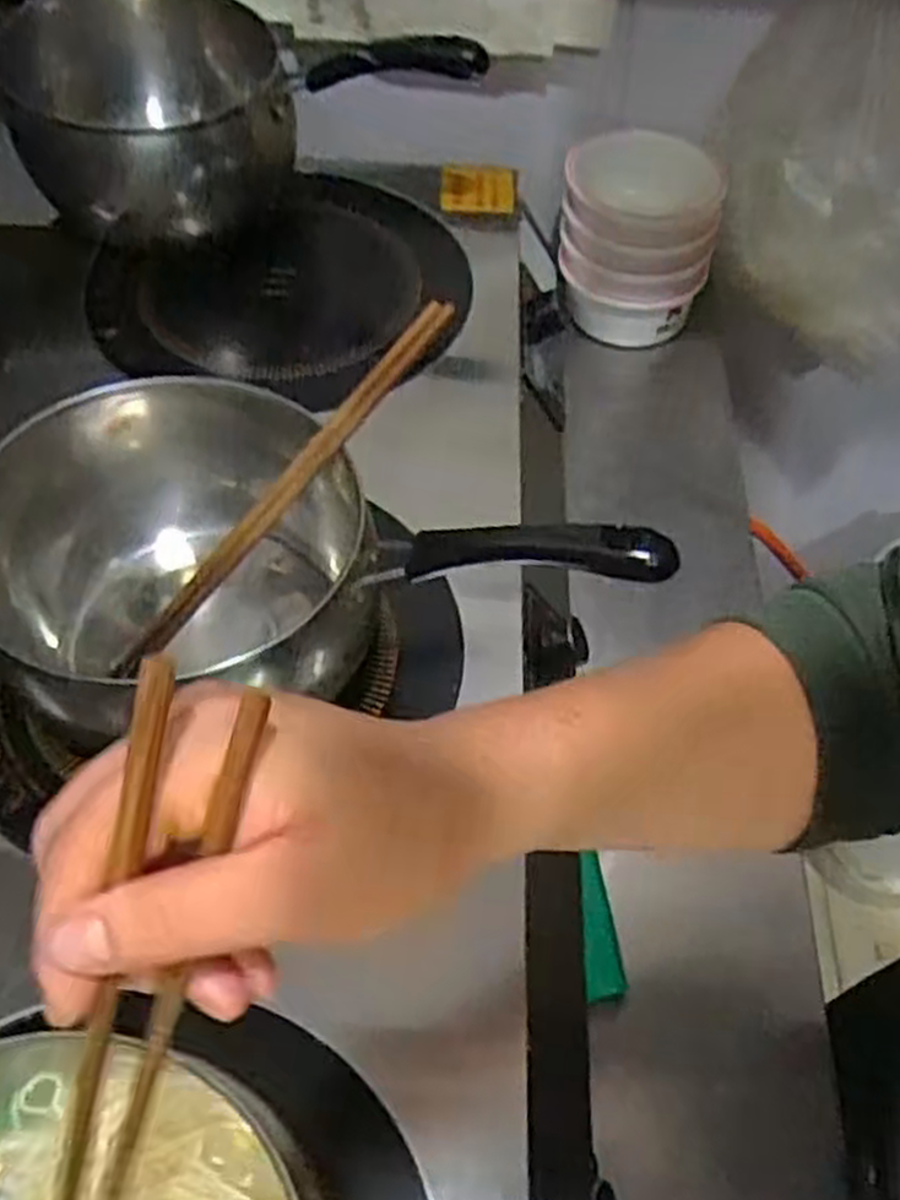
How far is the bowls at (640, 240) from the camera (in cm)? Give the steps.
Edges: (640, 129), (640, 350)
Actual size ≈ 20.2 cm
Size in pixels = 350 − 129 = 221 px
Focal length ≈ 970 px
Depth = focal length × actual size ÷ size in pixels = 970 × 20.2 ÷ 221 = 88.7 cm
